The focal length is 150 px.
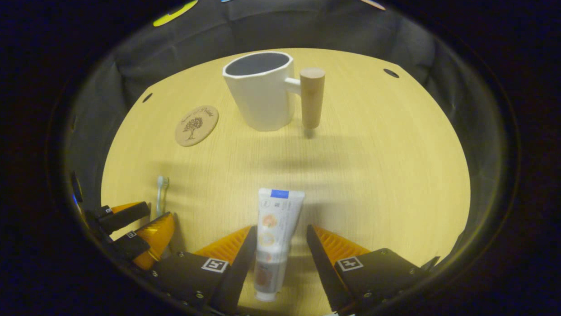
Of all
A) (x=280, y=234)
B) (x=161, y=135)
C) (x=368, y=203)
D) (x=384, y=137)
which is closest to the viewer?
(x=280, y=234)

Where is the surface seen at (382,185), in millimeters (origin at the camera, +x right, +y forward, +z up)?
(137, 157, -41)

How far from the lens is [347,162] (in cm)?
17.7

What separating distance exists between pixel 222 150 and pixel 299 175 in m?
0.119

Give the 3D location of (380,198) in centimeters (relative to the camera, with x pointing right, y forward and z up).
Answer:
(13.0, 15.0, -6.0)

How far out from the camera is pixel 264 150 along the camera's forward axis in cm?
19.7

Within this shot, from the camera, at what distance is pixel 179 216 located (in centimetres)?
16.3

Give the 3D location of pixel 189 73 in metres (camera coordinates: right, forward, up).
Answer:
(-0.337, 0.362, 0.356)

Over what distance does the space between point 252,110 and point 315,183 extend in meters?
0.128

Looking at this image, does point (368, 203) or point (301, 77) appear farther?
point (368, 203)

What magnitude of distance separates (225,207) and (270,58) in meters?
0.232

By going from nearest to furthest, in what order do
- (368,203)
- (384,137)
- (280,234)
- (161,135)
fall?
(280,234) → (368,203) → (384,137) → (161,135)

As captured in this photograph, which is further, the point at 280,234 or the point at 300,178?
the point at 300,178

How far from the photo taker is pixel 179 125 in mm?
236

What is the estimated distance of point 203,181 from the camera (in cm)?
18.5

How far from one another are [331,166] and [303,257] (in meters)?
0.135

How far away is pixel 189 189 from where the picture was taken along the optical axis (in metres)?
0.181

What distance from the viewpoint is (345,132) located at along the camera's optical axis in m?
0.196

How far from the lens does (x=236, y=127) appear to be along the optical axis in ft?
0.719

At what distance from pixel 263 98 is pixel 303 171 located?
110 mm

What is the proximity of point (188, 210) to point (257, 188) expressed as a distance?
114mm

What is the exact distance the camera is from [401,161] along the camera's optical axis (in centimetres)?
16.7
